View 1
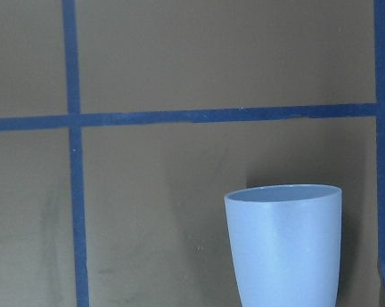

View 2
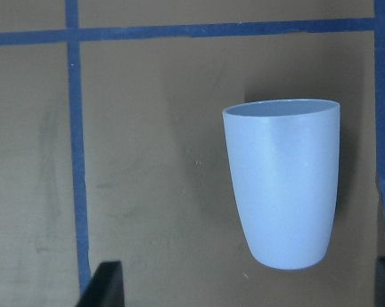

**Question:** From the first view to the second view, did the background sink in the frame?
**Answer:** no

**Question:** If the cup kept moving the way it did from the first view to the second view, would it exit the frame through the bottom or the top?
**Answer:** the top

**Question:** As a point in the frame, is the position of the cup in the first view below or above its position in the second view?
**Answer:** below

